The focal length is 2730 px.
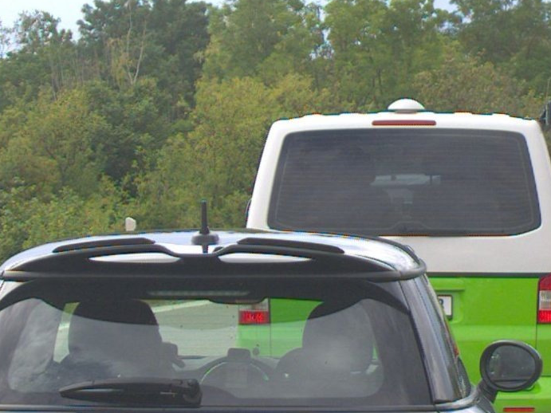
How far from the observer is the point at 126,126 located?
252ft

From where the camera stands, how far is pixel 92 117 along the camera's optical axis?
70.7 metres

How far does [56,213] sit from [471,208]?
42263mm

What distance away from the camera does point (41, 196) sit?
192 feet

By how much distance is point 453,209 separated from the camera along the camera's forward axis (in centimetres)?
1680

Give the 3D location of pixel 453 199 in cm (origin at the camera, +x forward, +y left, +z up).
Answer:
(1680, -109, 4)

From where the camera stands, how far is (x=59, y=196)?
2343 inches

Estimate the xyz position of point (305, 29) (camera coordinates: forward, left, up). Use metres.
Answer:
(77.24, -0.85, 4.95)

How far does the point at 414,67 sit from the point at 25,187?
19.1 metres

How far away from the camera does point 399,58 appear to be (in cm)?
7445

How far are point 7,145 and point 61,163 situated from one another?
4.94ft

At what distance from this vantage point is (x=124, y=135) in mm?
77369

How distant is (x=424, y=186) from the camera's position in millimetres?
14327

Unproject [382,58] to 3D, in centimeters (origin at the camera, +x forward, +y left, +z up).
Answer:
(7613, -297, 409)

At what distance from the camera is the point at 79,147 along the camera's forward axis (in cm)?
7093

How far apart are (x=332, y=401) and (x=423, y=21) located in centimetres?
7000
